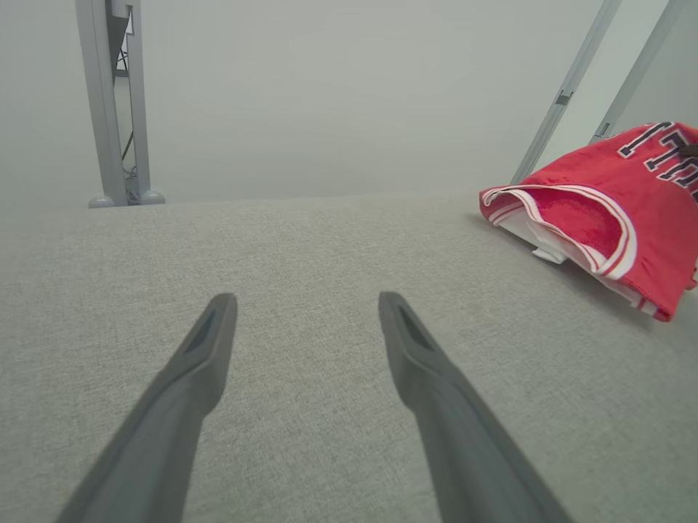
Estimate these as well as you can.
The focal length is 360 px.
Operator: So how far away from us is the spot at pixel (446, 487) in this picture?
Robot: 6.4 centimeters
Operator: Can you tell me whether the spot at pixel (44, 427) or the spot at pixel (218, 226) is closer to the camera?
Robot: The spot at pixel (44, 427)
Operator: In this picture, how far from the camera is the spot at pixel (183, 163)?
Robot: 55.5 centimeters
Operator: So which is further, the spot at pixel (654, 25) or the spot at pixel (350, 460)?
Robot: The spot at pixel (654, 25)
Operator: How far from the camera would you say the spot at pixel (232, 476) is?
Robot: 13.5 centimeters
